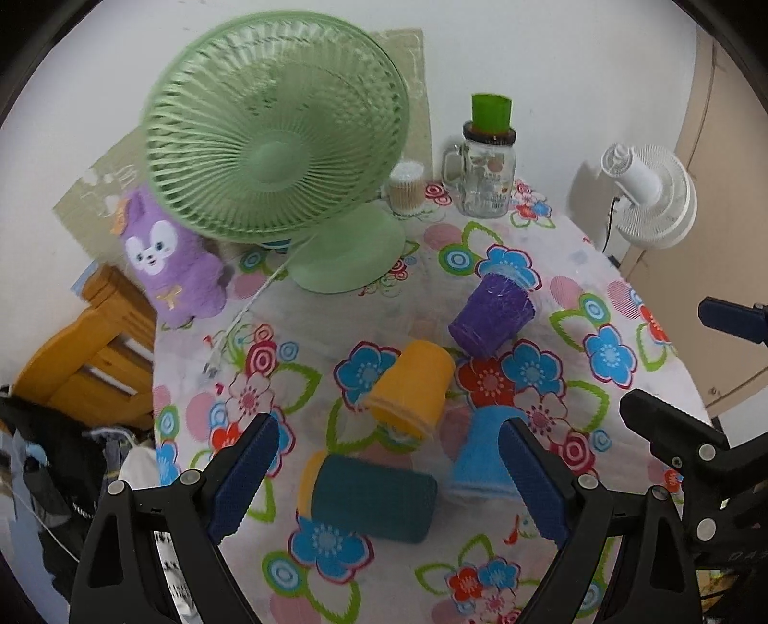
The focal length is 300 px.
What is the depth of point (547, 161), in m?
0.52
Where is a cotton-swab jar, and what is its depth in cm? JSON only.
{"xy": [407, 189], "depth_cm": 39.2}
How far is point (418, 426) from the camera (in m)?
0.23
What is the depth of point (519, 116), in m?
0.41
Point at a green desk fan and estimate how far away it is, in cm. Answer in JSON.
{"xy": [279, 143], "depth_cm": 15.7}
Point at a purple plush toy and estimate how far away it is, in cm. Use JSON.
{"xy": [171, 256], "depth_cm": 30.0}
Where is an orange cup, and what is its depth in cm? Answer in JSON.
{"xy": [413, 391], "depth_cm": 23.3}
